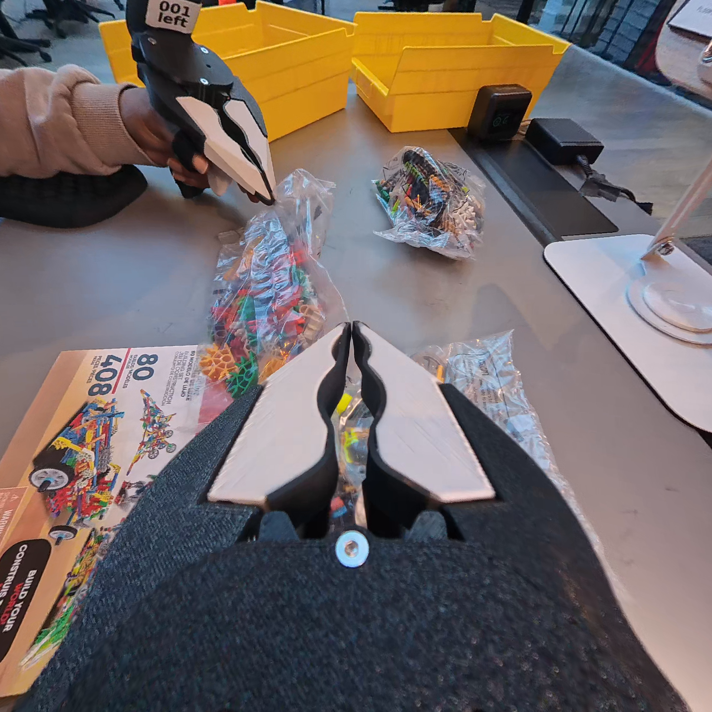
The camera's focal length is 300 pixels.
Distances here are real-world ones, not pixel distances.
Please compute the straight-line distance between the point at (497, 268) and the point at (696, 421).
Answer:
19.8 cm.
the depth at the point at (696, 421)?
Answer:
22.2 cm.
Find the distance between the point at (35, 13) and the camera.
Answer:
304.8 cm.
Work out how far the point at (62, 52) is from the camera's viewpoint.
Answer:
266.1 cm.
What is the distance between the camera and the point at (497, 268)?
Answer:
31.4 cm.
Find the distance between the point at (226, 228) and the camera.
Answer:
33.0 cm.
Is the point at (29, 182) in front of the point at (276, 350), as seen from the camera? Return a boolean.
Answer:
False
